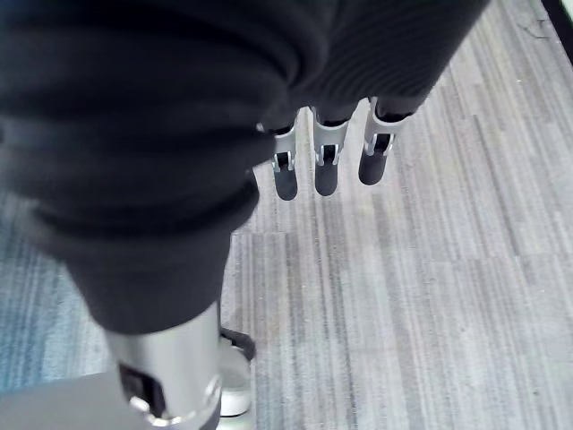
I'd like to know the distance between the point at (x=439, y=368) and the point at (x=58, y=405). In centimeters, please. 65.2 centimetres
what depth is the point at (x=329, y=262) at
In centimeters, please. 63.1 centimetres
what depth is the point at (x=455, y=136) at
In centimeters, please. 75.3 centimetres
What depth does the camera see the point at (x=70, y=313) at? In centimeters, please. 54.9 centimetres
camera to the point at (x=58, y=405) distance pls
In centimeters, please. 21.9 centimetres
